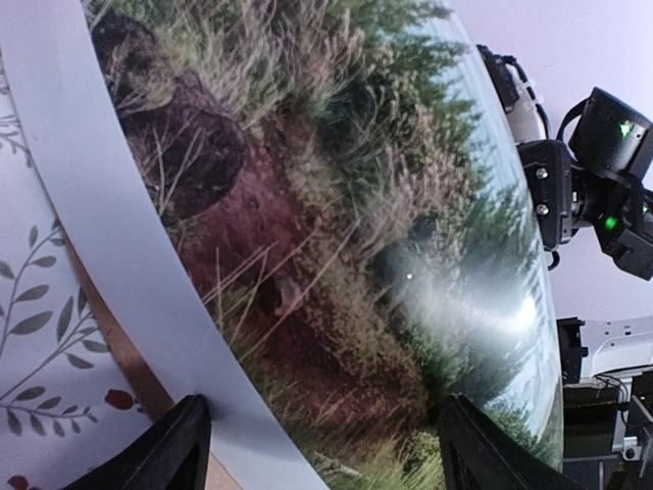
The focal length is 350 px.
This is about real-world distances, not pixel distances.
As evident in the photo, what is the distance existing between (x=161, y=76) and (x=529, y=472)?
119 mm

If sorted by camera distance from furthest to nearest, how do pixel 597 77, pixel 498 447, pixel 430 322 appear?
pixel 597 77 → pixel 430 322 → pixel 498 447

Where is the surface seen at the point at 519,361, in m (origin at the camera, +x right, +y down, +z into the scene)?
(0.063, 0.039, 0.094)

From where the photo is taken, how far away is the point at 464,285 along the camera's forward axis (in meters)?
0.085

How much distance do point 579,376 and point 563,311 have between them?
254mm

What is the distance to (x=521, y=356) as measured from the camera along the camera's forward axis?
94mm

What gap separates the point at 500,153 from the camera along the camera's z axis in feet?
0.269

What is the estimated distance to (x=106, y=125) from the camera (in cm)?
7.2

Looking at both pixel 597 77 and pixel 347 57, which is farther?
pixel 597 77

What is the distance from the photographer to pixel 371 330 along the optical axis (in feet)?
0.279

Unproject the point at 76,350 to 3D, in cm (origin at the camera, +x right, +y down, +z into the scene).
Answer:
(-7.0, 3.1, 7.8)

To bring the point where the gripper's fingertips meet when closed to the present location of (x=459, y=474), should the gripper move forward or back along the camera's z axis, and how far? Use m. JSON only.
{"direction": "back", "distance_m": 0.018}

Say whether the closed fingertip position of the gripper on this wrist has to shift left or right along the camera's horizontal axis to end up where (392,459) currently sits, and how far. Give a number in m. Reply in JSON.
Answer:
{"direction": "right", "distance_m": 0.021}

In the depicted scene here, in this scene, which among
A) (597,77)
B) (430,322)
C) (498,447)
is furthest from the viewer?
(597,77)

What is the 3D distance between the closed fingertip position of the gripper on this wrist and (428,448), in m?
0.037

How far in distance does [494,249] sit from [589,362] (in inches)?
15.16

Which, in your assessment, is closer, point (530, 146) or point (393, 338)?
point (393, 338)

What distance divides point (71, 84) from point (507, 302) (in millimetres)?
134

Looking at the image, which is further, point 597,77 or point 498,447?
point 597,77

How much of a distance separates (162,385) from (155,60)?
0.092 metres

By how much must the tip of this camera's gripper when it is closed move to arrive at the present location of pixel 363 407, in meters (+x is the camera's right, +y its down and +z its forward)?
(0.011, -0.005, -0.005)

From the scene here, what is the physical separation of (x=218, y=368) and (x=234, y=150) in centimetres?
5.6

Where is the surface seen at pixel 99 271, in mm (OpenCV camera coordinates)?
(-62, 8, 82)

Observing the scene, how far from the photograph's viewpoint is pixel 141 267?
0.263 ft

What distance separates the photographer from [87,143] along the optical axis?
0.239 ft

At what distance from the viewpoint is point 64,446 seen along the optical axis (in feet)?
0.219

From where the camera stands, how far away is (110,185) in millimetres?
75
